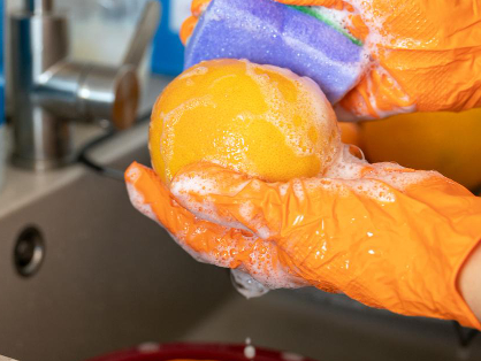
The length of the orange fruit at (242, 122) is about 9.3 centimeters.
A straight line from the latex glove at (333, 230) to the orange fruit at (242, 122) would be 7.0 centimeters long.
